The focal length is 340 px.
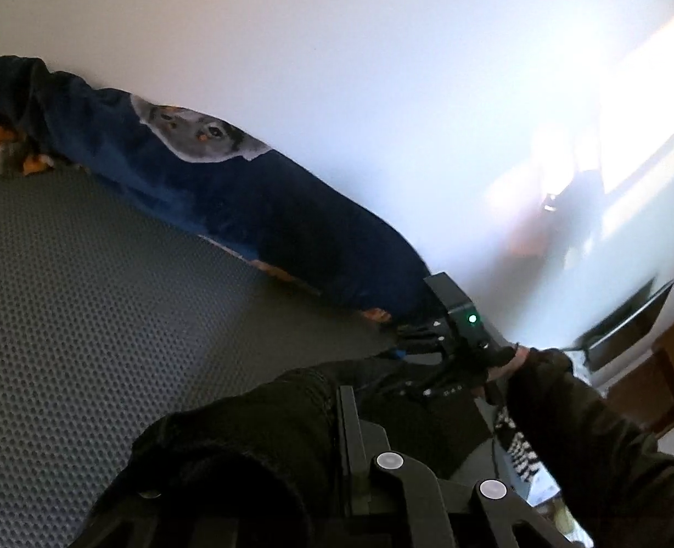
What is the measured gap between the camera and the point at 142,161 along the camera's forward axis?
242mm

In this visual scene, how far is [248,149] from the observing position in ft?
1.000

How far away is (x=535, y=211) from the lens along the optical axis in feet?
1.782

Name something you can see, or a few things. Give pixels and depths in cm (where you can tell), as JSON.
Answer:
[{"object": "dark pants", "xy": [231, 462]}, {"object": "white wall", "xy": [319, 44], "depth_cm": 29.8}]

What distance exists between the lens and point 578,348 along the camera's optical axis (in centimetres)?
123.6

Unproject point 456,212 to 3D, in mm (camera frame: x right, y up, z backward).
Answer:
(193, 101, -520)

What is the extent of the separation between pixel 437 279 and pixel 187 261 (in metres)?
0.270

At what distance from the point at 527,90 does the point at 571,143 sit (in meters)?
0.151

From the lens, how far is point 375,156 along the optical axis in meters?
0.416

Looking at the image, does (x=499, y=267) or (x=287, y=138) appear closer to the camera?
(x=287, y=138)

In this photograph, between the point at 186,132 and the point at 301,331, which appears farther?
the point at 301,331

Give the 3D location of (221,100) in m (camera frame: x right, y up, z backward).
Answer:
(-0.119, 0.187, -0.312)

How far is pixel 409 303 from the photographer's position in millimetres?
539

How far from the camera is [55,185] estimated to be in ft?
0.723

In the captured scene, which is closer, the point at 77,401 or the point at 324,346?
the point at 77,401

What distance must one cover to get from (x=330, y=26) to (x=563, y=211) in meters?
0.543

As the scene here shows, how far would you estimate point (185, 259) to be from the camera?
307 millimetres

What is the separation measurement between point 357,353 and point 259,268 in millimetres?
178
